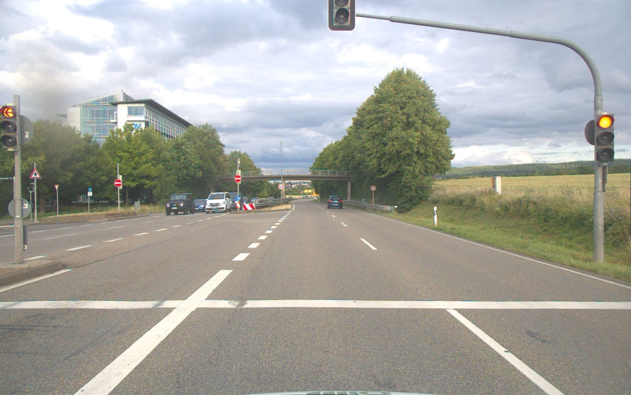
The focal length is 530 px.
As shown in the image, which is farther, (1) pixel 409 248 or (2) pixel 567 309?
(1) pixel 409 248

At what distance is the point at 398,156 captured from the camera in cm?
5177

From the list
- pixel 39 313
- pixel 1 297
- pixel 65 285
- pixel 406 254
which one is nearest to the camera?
pixel 39 313

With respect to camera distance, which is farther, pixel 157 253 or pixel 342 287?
pixel 157 253

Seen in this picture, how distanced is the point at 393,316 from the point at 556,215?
1817 centimetres

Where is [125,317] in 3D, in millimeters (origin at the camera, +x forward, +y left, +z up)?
(6814, 2506, -1500)

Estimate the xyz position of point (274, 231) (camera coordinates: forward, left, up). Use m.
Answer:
(22.91, 2.01, -1.52)

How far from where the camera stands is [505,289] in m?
8.84

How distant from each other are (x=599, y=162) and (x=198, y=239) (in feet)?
41.0

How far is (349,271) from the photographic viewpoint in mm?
10861

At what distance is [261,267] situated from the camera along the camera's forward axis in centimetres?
1151

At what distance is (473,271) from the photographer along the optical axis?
10.9m

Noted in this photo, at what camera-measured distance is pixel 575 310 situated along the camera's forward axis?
721 centimetres

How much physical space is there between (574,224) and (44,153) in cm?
5461

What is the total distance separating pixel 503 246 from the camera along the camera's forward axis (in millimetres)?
16473

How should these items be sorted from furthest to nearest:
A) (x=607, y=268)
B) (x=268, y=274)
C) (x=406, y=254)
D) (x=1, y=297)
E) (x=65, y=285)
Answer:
(x=406, y=254), (x=607, y=268), (x=268, y=274), (x=65, y=285), (x=1, y=297)

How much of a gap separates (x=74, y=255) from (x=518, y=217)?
67.0 ft

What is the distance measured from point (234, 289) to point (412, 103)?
148 feet

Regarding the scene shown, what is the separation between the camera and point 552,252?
13639 millimetres

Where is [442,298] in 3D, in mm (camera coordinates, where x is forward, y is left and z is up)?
(7997, -1833, -1488)

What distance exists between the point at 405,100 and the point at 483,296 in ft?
146

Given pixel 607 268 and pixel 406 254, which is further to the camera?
pixel 406 254

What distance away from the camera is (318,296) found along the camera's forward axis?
8.06 metres
